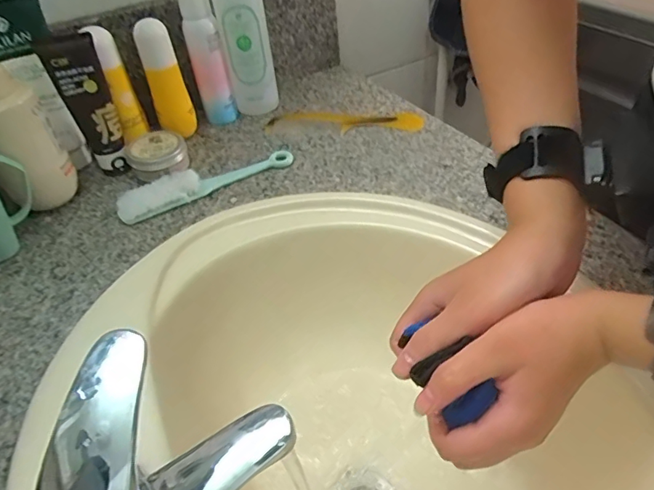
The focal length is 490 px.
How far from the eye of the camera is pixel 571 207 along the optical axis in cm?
28.9

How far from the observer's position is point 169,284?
0.446 meters

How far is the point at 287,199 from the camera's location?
51.9 cm

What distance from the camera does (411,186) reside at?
53.8cm

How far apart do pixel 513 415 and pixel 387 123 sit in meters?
0.450

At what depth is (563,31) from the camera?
33.2 cm

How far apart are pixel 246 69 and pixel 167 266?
0.314 meters

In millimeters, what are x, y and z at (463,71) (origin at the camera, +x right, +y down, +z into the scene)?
(228, -291, 813)

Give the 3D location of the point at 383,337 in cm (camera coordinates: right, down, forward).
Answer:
(6.1, 9.9, 52.5)

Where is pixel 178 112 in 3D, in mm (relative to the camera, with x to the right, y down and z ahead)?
(-196, -174, 642)

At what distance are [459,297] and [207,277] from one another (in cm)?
25.3

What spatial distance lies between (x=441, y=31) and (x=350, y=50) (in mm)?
158

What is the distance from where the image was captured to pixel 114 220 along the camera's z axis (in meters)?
0.529

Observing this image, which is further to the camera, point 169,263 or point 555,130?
point 169,263

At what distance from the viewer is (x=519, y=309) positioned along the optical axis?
28.1 centimetres

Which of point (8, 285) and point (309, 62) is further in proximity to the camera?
point (309, 62)

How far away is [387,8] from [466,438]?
2.340ft

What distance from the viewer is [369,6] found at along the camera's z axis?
772 mm

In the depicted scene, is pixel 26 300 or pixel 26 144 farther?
pixel 26 144

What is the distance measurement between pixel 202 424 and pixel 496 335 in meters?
0.267

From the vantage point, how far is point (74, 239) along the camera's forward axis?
1.673ft

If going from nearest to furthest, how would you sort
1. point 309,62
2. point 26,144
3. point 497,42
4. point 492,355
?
point 492,355, point 497,42, point 26,144, point 309,62

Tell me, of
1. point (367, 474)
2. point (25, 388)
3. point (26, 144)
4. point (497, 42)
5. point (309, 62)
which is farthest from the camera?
point (309, 62)
